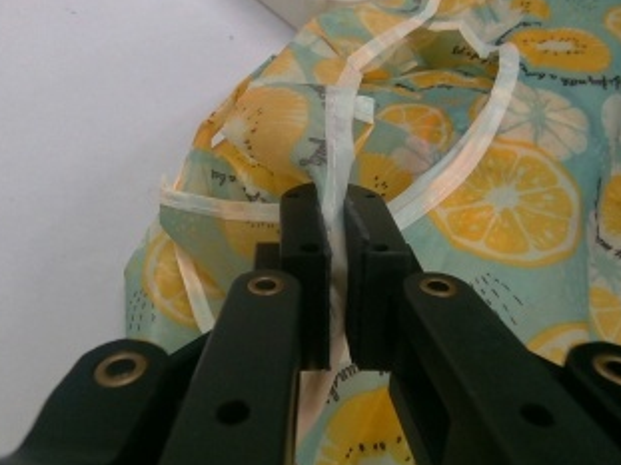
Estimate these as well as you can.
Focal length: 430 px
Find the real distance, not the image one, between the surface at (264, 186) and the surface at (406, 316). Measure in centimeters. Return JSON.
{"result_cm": 9.5}
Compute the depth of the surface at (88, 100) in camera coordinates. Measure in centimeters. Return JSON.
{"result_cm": 23.9}
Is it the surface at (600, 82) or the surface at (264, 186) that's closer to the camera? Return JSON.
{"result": "surface at (264, 186)"}
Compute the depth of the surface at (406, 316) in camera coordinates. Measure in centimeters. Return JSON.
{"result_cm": 7.5}
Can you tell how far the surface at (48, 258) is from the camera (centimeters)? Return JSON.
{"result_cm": 19.3}
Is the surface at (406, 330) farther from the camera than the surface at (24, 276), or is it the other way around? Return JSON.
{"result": "surface at (24, 276)"}
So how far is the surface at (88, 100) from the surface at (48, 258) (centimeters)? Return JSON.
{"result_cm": 9.8}
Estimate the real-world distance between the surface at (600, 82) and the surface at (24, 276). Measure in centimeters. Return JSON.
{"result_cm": 26.3}
